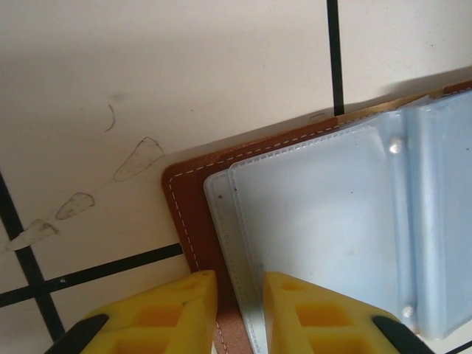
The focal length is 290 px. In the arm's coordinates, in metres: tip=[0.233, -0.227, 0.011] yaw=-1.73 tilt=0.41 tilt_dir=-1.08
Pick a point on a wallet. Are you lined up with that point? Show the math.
Wallet: pixel (349, 203)
Spot straight below the gripper: (239, 284)
Gap right in the image: about 0.039 m
Gap up in the image: about 0.024 m
Image right, in the arm's axes = (cos(yaw), sin(yaw)) = (cos(-1.73), sin(-1.73)) = (-0.159, -0.987)
Image up, in the arm's axes = (-sin(yaw), cos(yaw)) = (0.987, -0.159)
Move = gap right * image right + gap up * image up = 0.039 * (-0.159, -0.987) + 0.024 * (0.987, -0.159) = (0.017, -0.042) m
New position = tip + move = (0.233, -0.227) + (0.017, -0.042) = (0.250, -0.269) m
Length of the move = sqrt(0.017^2 + (-0.042)^2) = 0.045 m
Lined up (within 0.02 m)? 0.045 >= 0.02, so no
